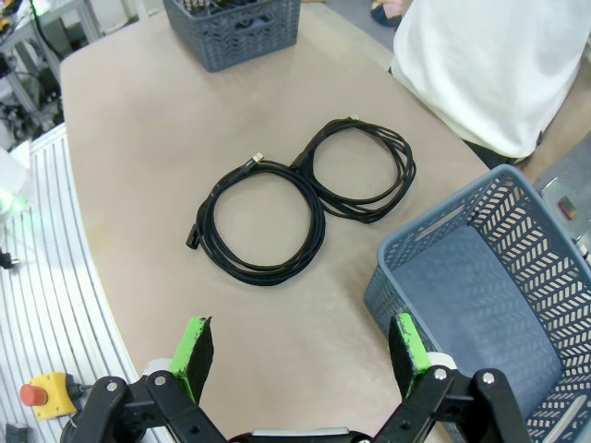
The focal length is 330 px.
- i need the depth for the point at (492,78)
Answer in mm. Roughly is fine. Return JSON.
- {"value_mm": 413}
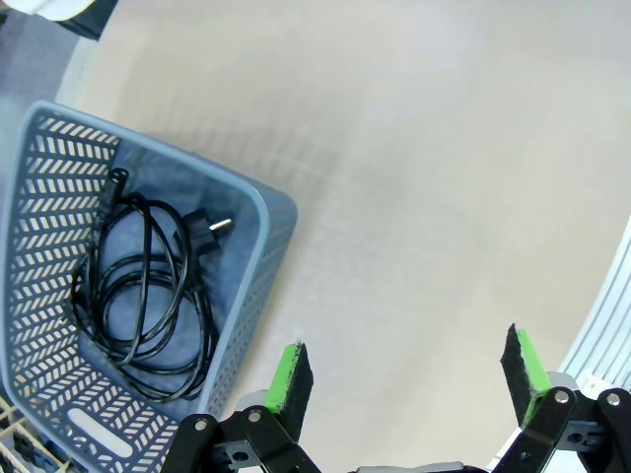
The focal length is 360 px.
- i need the depth for the point at (603,281)
Answer in mm. Roughly is fine. Return JSON.
- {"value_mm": 265}
